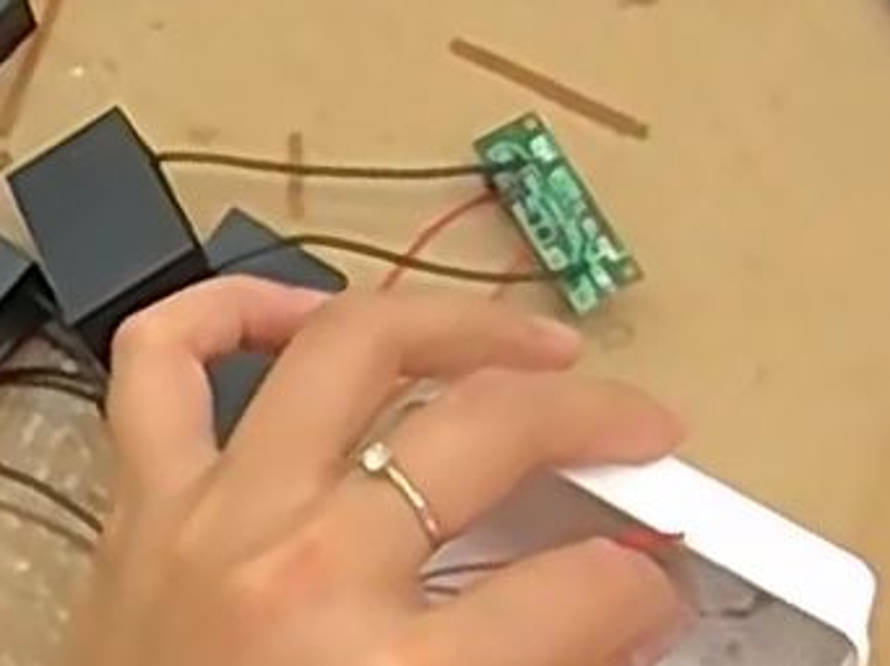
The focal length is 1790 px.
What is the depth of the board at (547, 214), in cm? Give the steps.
Edge pixels: (500, 125), (611, 299)
True size ≈ 4.4 cm
Size in the image = √((611 − 500)² + (299 − 125)²) = 206 px
Depth = focal length × true size / size in the image = 1790 × 4.4 / 206 = 38.2 cm
